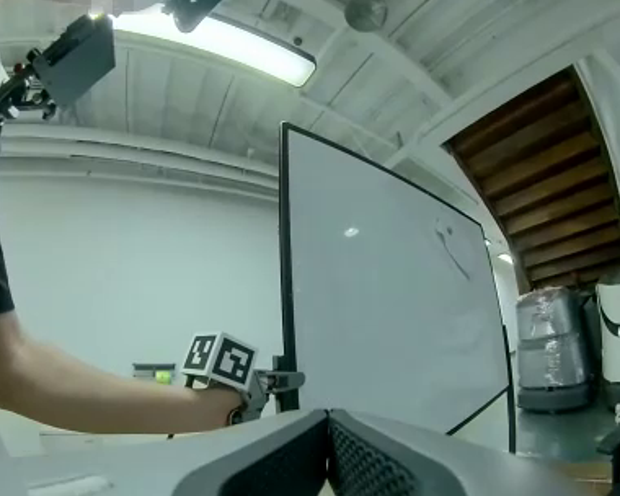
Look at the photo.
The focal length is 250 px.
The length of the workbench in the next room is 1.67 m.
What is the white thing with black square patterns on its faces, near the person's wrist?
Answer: A cube with fiducial markers
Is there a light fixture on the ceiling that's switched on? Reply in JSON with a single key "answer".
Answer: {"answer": "yes"}
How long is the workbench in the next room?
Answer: 1.67 m
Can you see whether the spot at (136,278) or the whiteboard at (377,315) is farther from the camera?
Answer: The spot at (136,278).
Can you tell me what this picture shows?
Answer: A wide-angle view of a room with a large black-framed whiteboard, a person's arm reaching in from the left beside a marker-covered cube, plastic-wrapped items on the right and the underside of wooden stairs above them.
